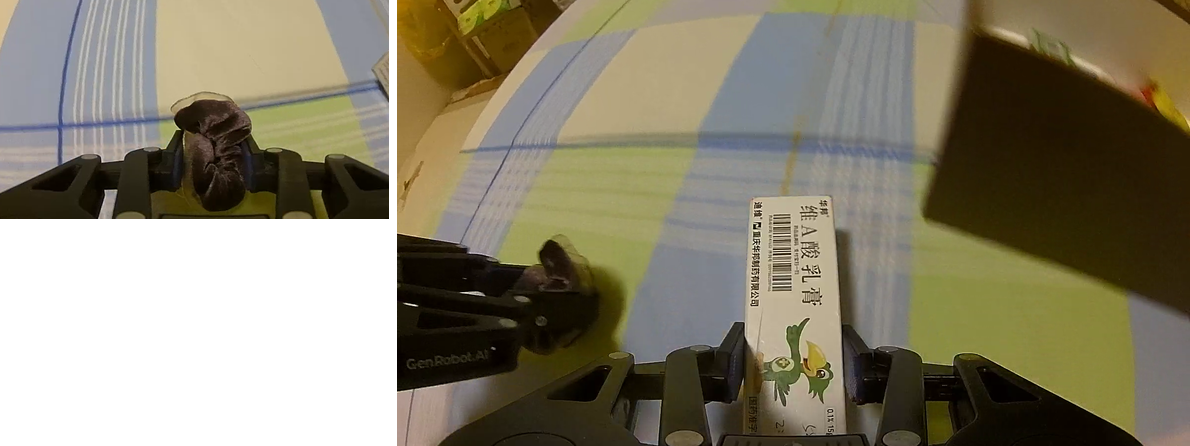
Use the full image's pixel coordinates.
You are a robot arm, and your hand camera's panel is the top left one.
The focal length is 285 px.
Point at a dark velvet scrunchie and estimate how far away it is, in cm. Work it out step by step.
Position in the image: (217, 151)
Opposite edges: (187, 159), (245, 142)
Apparent span = √((245 − 187)² + (159 − 142)²) = 60 px
Physical span ≈ 2.9 cm
Distance = focal length × physical span ÷ apparent span = 285 × 2.9 ÷ 60 = 13.8 cm
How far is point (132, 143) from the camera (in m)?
0.177
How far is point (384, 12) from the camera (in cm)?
25.6
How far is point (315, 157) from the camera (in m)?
0.179
